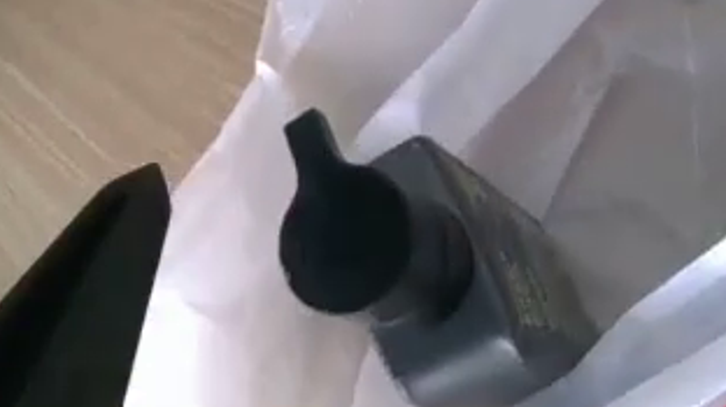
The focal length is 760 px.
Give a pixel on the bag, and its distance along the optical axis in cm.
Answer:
(682,66), 25.5 cm

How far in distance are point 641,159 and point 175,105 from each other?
22.6cm

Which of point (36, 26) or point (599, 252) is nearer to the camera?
point (599, 252)

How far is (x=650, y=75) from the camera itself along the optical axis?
26.0 centimetres

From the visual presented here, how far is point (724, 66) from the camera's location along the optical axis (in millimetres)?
248

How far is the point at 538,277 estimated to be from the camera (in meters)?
0.209

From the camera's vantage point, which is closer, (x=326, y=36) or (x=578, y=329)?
(x=578, y=329)

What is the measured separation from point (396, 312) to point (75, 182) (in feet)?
0.936

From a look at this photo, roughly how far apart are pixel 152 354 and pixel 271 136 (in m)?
0.099

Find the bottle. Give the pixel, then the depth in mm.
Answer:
[440, 277], 161 mm

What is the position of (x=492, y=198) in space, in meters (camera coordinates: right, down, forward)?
(0.037, -0.001, 0.217)

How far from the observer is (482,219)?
0.619 ft

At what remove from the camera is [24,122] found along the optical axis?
43.1 centimetres

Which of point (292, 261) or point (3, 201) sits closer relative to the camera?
point (292, 261)

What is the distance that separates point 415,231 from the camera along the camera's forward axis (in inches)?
5.82

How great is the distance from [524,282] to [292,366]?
0.384 ft

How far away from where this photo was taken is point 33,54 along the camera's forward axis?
17.39 inches

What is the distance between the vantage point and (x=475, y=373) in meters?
0.173

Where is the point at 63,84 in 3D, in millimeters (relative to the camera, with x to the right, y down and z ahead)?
(-162, -65, 423)
